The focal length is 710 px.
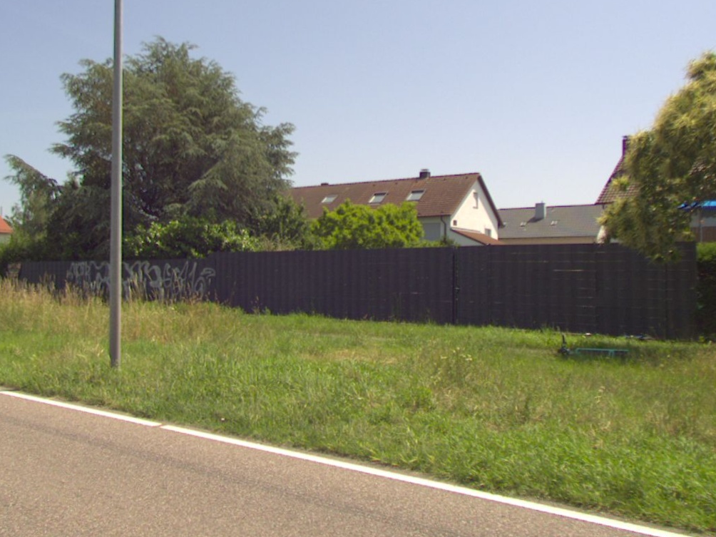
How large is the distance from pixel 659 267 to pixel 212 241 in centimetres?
1488

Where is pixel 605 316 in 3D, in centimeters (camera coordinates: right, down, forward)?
(544, 103, 1686)

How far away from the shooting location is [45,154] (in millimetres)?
30934

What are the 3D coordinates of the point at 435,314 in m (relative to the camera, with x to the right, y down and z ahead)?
(1.96, 1.17, 19.18)

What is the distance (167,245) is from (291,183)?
8.66 meters

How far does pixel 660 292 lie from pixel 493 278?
3760 millimetres

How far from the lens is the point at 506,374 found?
9282 mm

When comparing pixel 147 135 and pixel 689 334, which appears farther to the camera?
pixel 147 135

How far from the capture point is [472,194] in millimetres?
56709

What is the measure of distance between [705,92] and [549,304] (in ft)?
22.4

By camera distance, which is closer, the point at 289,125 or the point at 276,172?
the point at 276,172

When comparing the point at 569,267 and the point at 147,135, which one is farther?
the point at 147,135

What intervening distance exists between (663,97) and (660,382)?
4794 millimetres

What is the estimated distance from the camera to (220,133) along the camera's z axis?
28251 millimetres

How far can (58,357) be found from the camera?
10.2m

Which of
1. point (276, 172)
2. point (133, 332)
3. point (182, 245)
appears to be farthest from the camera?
point (276, 172)

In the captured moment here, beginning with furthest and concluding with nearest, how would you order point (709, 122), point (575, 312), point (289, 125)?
1. point (289, 125)
2. point (575, 312)
3. point (709, 122)

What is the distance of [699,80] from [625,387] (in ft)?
20.4

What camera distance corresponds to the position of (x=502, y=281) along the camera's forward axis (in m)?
18.2

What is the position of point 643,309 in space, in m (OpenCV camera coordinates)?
(6.08, 0.86, 16.41)

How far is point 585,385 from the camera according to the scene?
835 cm

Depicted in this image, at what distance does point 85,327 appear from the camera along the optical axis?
14481 millimetres

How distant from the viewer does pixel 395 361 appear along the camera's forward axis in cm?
1070
